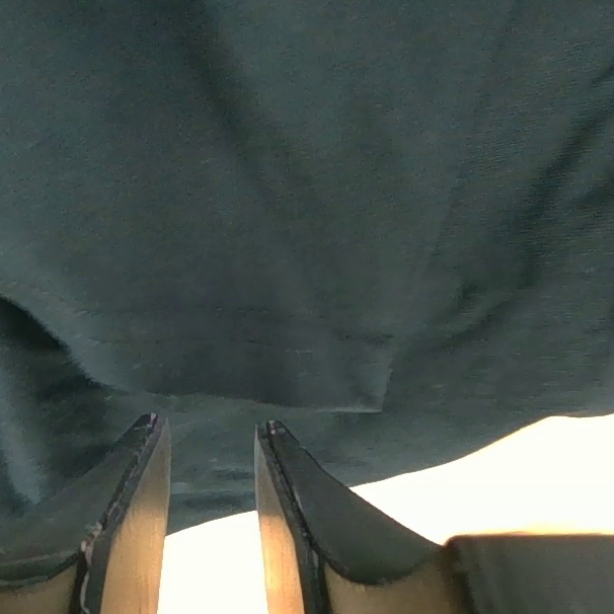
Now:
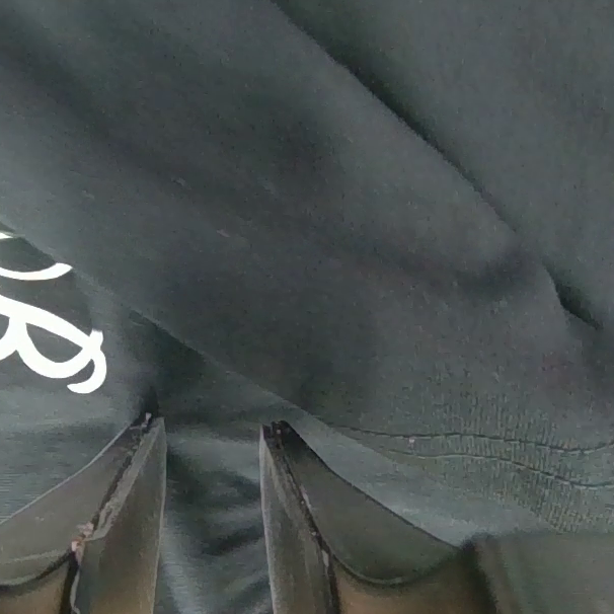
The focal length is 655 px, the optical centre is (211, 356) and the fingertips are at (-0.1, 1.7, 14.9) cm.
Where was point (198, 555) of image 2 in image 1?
[24, 397]
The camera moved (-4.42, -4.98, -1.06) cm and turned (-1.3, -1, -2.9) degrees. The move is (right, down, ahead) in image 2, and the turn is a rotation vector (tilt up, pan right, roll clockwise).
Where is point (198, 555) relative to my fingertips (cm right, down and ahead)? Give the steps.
Same point in image 1: (24, 397)
Lens distortion: small
Without the rotation = (24, 397) rotated by (1.3, 1, 2.9) degrees = (35, 373)
Parallax in y = 373 - 555 = -182 px
Pixels from centre = 373 - 356 = 17 px
Depth = (focal length * move down - pixels from centre * move ahead) / parallax = (655 * (-4.98) - 17 * (-1.06)) / (-182) = (-3261.9 - (-18.02)) / (-182) = -3243.88 / (-182) = 17.8 cm
Right of the camera = (x - centre x) * depth / focal length = (198 - 211) * 17.8 / 655 = -0.4 cm
Down from the camera = (y - centre y) * depth / focal length = (555 - 356) * 17.8 / 655 = 5.4 cm
From the fingertips = (right, down, depth) - fingertips = (-0.4, 5.4, 17.8) - (-0.1, 1.7, 14.9) = (-0.3, 3.7, 2.9) cm
If I closed now, would that point be between the fingertips? no
